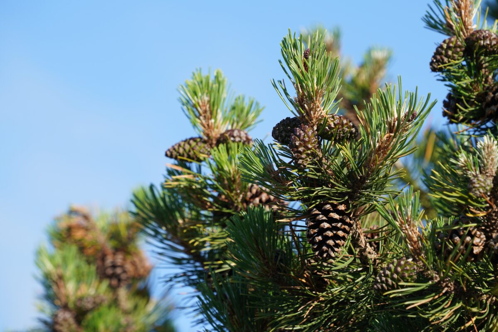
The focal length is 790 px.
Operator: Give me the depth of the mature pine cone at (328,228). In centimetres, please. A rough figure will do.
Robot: 58 cm
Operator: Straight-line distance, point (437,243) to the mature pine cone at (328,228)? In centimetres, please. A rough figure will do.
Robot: 8 cm
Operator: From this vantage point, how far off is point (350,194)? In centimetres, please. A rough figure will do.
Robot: 59 cm
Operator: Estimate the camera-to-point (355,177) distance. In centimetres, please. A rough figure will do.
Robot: 59 cm
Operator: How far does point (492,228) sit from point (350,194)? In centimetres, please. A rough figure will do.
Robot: 11 cm
